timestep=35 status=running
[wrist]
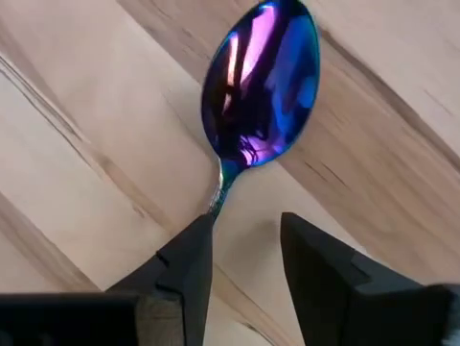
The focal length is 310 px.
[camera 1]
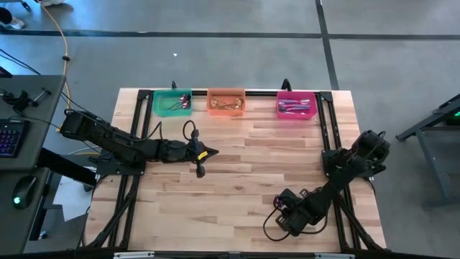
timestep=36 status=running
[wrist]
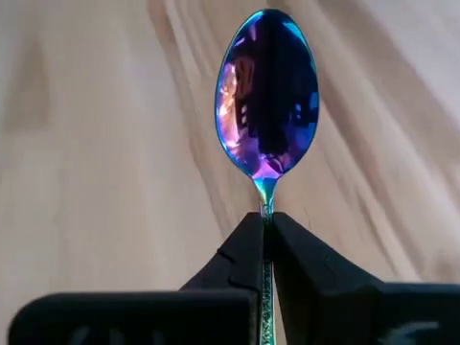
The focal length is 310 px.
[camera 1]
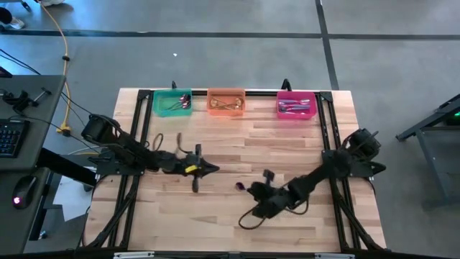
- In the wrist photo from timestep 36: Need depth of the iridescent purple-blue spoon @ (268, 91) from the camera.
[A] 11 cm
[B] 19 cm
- A
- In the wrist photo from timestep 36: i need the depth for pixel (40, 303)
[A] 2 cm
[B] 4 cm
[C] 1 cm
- B
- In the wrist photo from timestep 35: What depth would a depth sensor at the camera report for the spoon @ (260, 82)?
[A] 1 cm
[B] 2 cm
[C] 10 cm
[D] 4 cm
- C
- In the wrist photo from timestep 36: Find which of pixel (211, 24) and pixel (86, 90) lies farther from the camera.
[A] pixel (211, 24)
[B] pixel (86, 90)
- A
